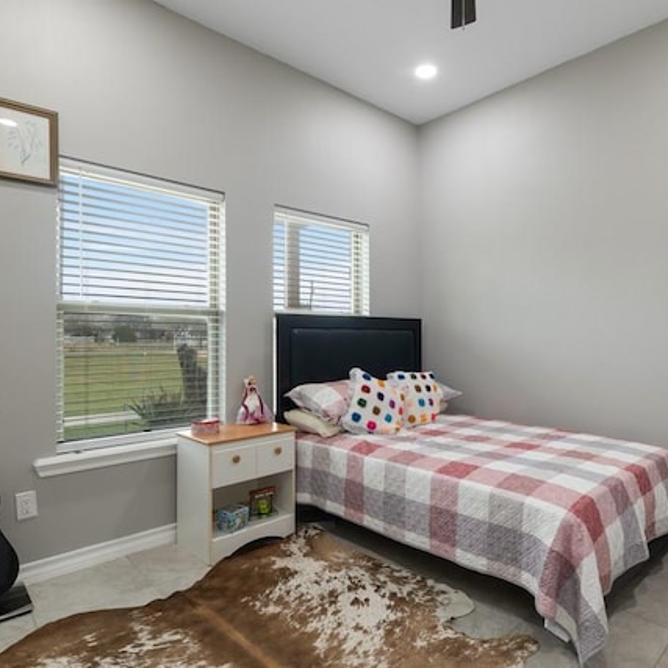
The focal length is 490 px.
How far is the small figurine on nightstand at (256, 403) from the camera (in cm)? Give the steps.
Endpoints: (251, 375), (251, 425)
Actual span ≈ 29.9 cm
Span in the image = 425 − 375 = 50 px
Depth = focal length × actual span / span in the image = 490 × 29.9 / 50 = 293.0 cm
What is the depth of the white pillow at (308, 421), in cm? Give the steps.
Endpoints: (284, 412), (337, 434)
Actual span ≈ 35.4 cm
Span in the image = √((337 − 284)² + (434 − 412)²) = 57 px
Depth = focal length × actual span / span in the image = 490 × 35.4 / 57 = 304.3 cm
